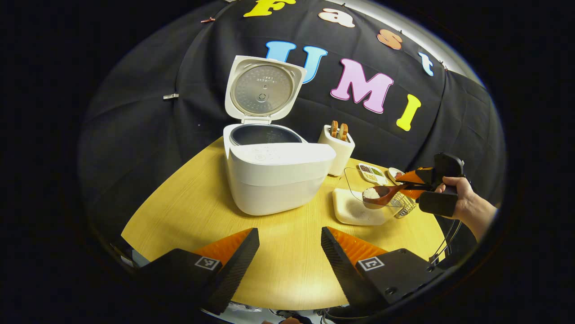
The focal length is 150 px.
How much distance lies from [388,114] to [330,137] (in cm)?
53.5

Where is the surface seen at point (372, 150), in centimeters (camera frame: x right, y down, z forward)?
(53.5, -10.5, 79.9)

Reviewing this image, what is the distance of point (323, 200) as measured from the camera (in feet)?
1.424

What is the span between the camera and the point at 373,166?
73.8 cm

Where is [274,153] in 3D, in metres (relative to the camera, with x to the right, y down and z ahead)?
(-0.025, -0.024, 0.251)

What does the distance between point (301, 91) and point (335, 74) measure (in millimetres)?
220

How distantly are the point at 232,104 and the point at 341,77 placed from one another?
0.589 meters

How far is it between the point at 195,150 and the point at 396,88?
132.8cm

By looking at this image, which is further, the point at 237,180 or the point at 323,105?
the point at 323,105

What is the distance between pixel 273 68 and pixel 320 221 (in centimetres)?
52.3

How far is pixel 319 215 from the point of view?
37.5cm

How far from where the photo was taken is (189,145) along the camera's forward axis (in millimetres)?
747

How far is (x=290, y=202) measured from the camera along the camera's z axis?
320 millimetres

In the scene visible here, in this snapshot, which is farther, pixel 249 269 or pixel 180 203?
pixel 180 203

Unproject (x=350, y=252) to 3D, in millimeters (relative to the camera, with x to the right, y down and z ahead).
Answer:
(50, 80, 89)

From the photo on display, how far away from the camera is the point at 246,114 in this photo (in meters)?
0.441

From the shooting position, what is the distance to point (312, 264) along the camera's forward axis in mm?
240

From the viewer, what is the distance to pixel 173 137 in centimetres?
65.5

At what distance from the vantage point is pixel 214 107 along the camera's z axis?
0.681m

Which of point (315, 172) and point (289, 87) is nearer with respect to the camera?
point (315, 172)

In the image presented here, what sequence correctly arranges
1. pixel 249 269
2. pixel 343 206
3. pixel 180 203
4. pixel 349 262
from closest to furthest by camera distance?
pixel 349 262, pixel 249 269, pixel 180 203, pixel 343 206

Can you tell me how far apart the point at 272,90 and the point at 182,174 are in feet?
1.425

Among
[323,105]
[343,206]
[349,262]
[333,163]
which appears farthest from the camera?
[323,105]
